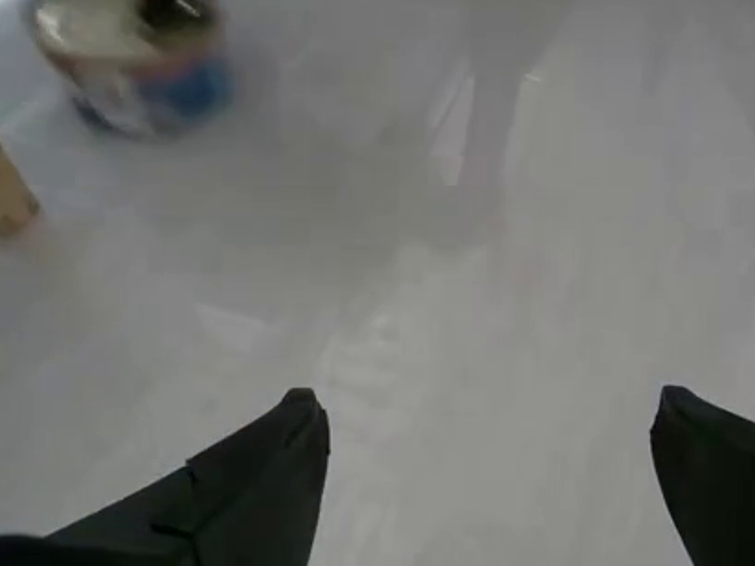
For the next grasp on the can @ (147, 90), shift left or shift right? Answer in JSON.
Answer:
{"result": "left"}
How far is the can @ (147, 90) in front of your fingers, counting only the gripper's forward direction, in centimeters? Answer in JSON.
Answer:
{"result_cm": 20.6}
